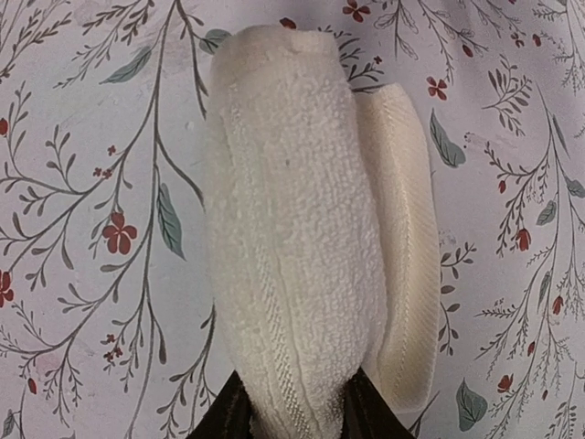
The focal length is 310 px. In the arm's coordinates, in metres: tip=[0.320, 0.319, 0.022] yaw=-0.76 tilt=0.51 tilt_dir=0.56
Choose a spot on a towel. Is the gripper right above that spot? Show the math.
Towel: pixel (299, 258)
Spot straight below the gripper: (297, 377)
Gap right in the picture ≈ -0.002 m
Gap up in the picture ≈ 0.042 m
Picture right, in the arm's axes = (cos(yaw), sin(yaw)) = (cos(-0.76), sin(-0.76)) = (0.725, -0.689)
Picture up, in the arm's axes = (-sin(yaw), cos(yaw)) = (0.689, 0.725)
Move = gap right × picture right + gap up × picture up = -0.002 × (0.725, -0.689) + 0.042 × (0.689, 0.725) = (0.027, 0.032) m
New position = tip + move = (0.320, 0.319) + (0.027, 0.032) = (0.347, 0.351) m
Distance to move = √(0.027² + 0.032²) = 0.042 m
Lined up (within 0.02 m)? 0.042 ≥ 0.02, so no
